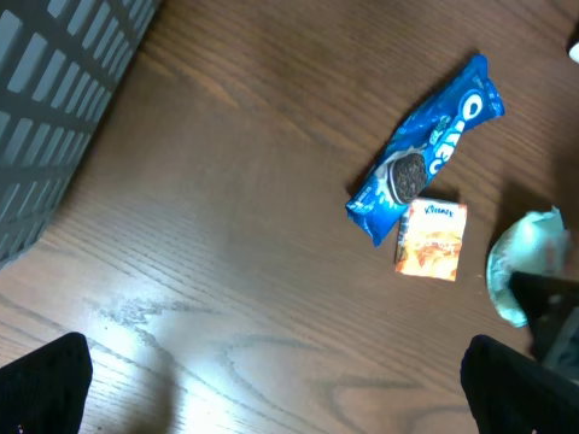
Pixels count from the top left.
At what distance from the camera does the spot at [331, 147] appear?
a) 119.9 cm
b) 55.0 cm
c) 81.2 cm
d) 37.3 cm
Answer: d) 37.3 cm
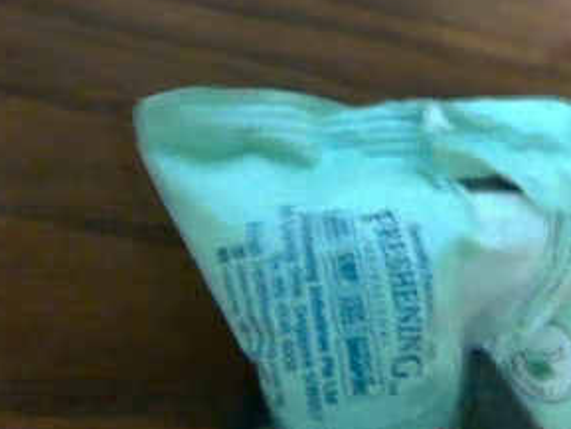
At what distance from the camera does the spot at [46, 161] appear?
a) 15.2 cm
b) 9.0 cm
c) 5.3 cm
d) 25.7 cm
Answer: b) 9.0 cm
